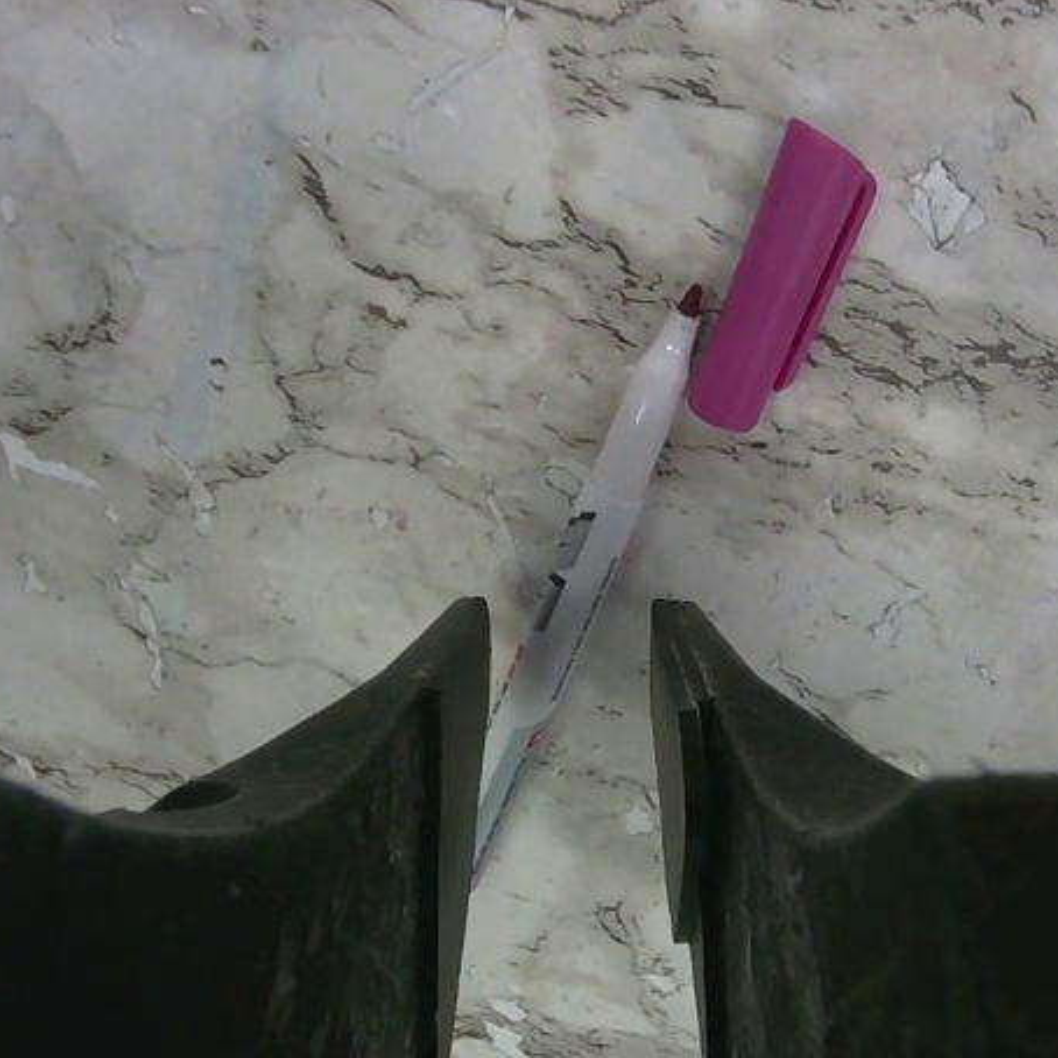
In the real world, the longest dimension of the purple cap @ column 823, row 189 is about 4.0 centimeters.
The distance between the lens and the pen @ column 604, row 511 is 14.7 centimeters.
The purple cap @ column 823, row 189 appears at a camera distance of 11.7 centimeters.
